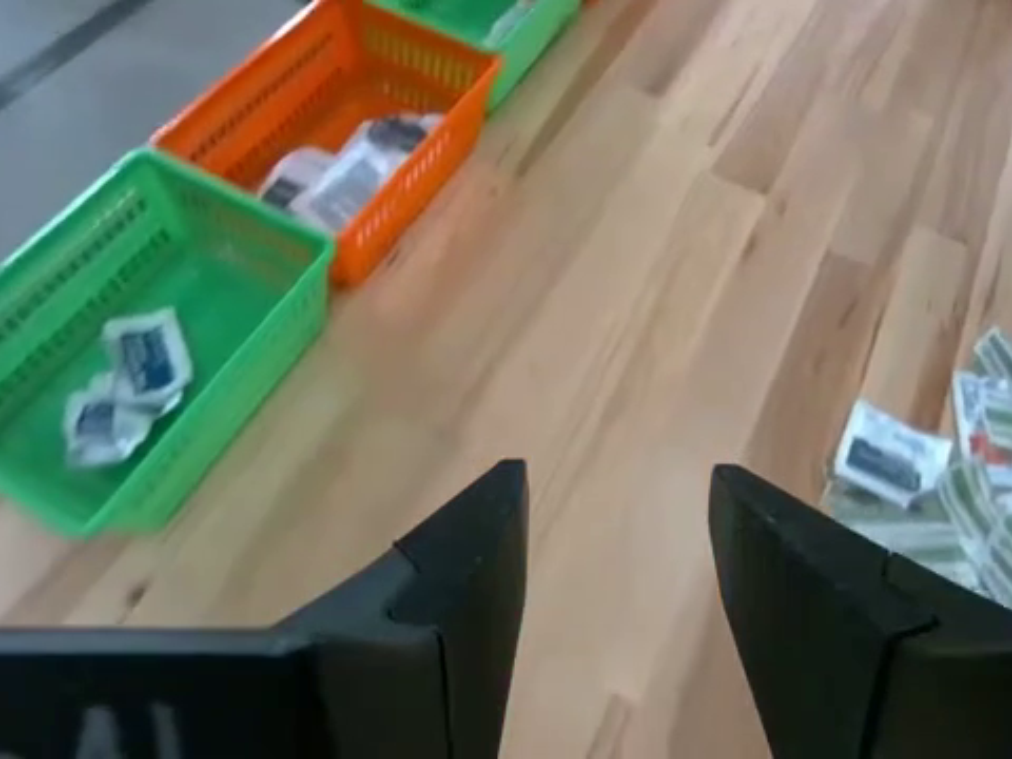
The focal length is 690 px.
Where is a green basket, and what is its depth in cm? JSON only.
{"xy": [165, 241], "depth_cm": 34.2}
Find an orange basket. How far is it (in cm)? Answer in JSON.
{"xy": [351, 66], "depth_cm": 41.0}
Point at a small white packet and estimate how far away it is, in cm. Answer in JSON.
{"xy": [146, 340], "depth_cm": 32.5}
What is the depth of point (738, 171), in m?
0.426
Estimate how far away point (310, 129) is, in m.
0.400
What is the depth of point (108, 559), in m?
0.285
